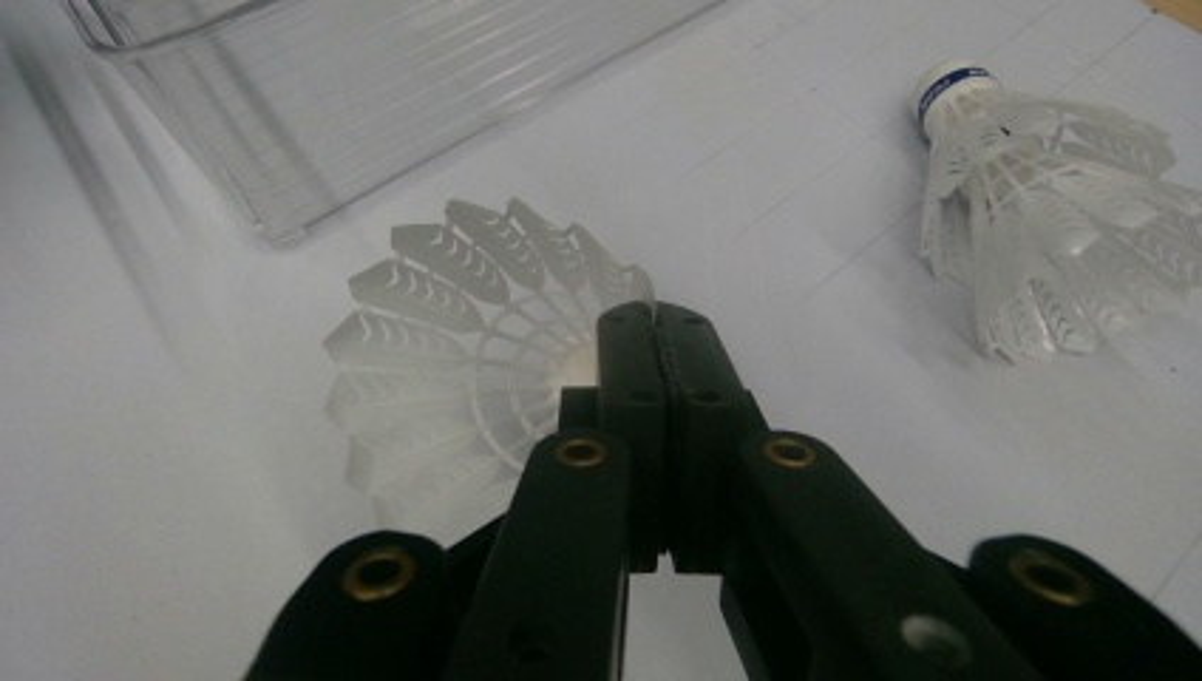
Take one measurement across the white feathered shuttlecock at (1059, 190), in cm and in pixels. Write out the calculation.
Real size ≈ 7.6 cm
Opposite edges: (1054, 99), (1069, 349)
Apparent size = √((1069 - 1054)² + (349 - 99)²) = 250 px
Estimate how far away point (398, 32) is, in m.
0.246
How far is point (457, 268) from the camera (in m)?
0.151
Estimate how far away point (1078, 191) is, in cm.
16.1
